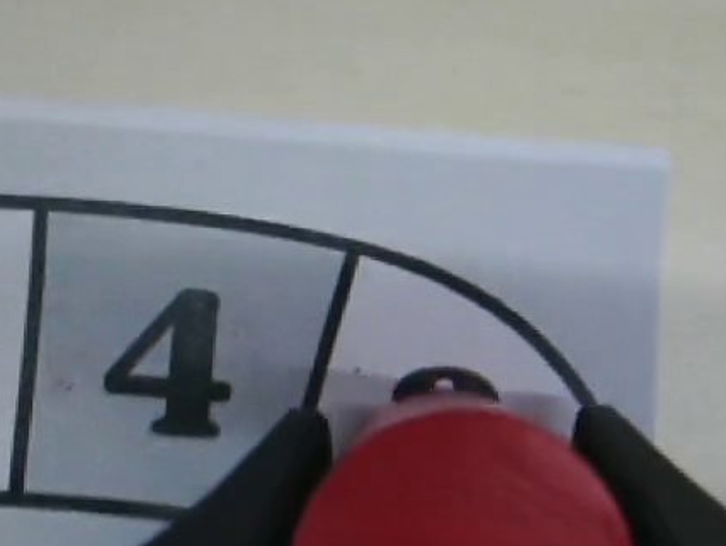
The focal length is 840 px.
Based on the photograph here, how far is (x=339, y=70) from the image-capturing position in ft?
0.46

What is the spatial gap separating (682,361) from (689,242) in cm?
2.0

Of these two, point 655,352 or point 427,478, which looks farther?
point 655,352

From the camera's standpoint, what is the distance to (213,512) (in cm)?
8.6

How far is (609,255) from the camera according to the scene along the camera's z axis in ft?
0.44

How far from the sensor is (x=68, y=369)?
138mm

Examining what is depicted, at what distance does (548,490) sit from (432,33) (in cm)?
8.4

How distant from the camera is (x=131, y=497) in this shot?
0.441ft

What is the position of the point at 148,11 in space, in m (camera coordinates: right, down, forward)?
(-0.036, -0.044, 0.144)

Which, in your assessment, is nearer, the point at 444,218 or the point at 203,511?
the point at 203,511

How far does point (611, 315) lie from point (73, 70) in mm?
97

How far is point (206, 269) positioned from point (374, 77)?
0.04 metres

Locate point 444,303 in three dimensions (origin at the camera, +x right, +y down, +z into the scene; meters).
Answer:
(0.013, 0.005, 0.135)

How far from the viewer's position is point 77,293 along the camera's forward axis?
0.456 ft

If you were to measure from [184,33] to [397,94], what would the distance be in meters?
0.04

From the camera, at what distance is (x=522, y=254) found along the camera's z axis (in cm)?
13.6

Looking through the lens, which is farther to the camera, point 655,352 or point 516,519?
point 655,352

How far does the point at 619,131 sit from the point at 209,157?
68 millimetres

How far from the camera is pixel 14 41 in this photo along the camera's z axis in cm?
14.5

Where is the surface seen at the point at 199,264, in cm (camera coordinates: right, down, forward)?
(-2.6, -0.1, 13.8)

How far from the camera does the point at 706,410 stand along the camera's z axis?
13.2 centimetres
